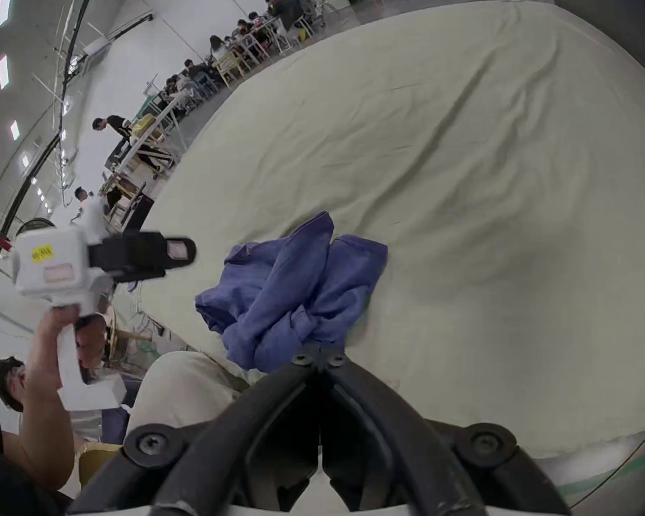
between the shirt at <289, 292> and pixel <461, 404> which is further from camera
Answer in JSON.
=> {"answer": "shirt at <289, 292>"}
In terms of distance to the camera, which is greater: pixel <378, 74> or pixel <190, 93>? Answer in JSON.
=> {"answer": "pixel <190, 93>"}
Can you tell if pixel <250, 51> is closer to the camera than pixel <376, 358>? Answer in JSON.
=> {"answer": false}
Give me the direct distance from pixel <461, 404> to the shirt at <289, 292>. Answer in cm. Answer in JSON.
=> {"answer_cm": 21.6}
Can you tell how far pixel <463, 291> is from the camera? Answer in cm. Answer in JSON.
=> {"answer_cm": 22.4}
